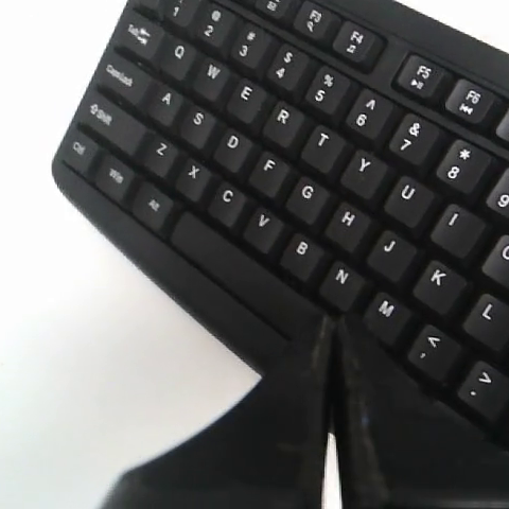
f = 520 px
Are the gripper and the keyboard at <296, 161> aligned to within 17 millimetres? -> No
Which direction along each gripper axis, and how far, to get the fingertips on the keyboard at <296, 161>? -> 12 millimetres left, then 30 millimetres up, then 95 millimetres forward
